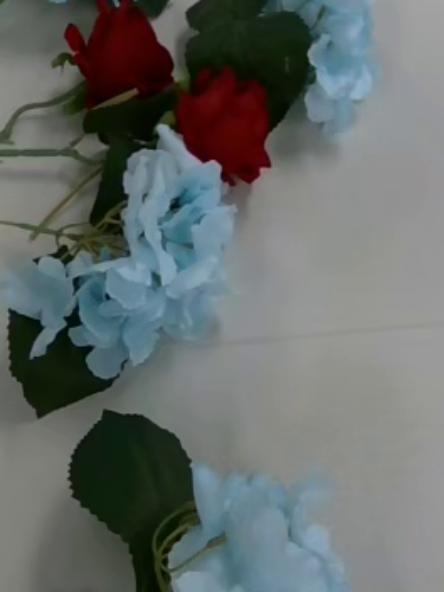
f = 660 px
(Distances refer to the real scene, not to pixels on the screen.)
Question: How far do you reckon the spot at (17, 490) is from the spot at (206, 115)?
Answer: Around 0.264 metres.

Question: Which is at a greater distance from the camera, the spot at (266, 582) or the spot at (206, 115)?
Answer: The spot at (206, 115).

Question: Determine whether the spot at (135, 64) or the spot at (391, 389) is closer to the camera.
Answer: The spot at (391, 389).

Question: What distance is the spot at (407, 285) from the camera at?
Answer: Around 0.451 metres.

Question: Which is farther out, the spot at (17, 490) or the spot at (157, 120)?
Answer: The spot at (157, 120).

